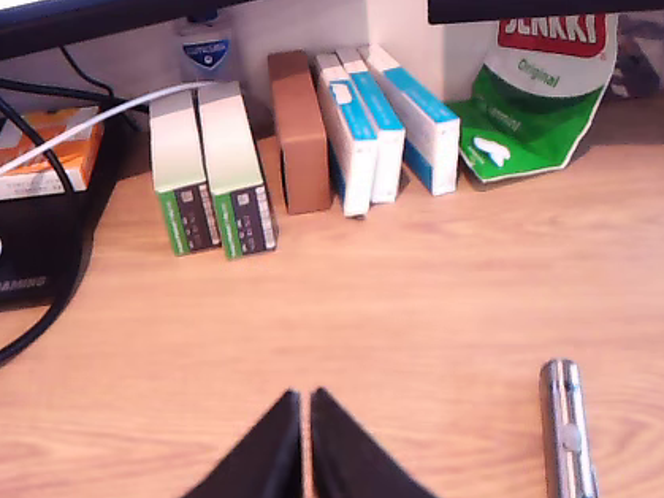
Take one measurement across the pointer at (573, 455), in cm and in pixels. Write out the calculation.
Real span ≈ 1.7 cm
Edges: (545, 460), (589, 453)
Span in pixels = √((589 - 545)² + (460 - 453)²) = 45 px
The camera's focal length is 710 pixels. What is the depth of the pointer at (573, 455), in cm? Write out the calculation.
Distance from the camera = focal length × real span / span in pixels = 710 × 1.7 / 45 = 26.8 cm
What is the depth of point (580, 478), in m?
0.269
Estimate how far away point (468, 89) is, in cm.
57.9
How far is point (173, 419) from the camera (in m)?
0.342
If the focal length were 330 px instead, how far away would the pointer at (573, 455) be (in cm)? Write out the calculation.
Distance from the camera = focal length × real span / span in pixels = 330 × 1.7 / 45 = 12.5 cm
